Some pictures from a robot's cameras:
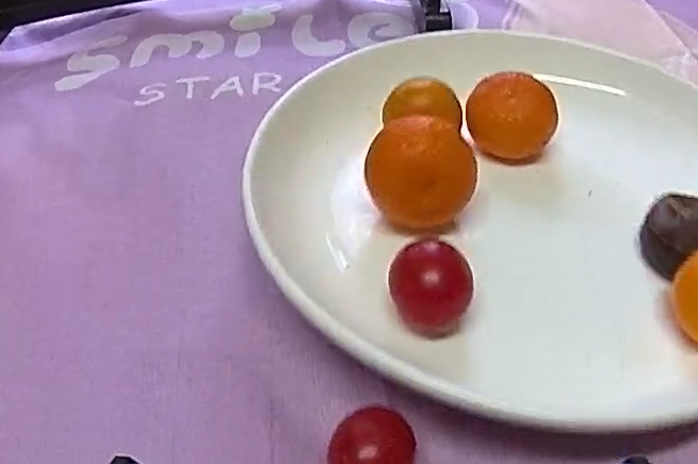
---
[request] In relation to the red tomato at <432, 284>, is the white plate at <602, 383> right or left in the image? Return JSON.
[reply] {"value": "right"}
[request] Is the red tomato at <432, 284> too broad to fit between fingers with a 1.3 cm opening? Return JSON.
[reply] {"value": true}
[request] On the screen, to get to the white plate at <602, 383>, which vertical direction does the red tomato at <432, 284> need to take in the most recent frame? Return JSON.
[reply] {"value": "down"}
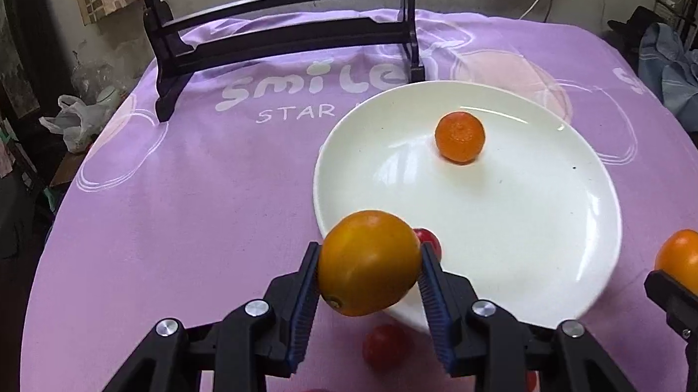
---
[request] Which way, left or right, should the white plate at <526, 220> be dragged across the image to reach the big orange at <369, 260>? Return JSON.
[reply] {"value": "left"}
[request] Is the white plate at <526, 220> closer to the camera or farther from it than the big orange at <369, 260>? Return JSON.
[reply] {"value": "farther"}
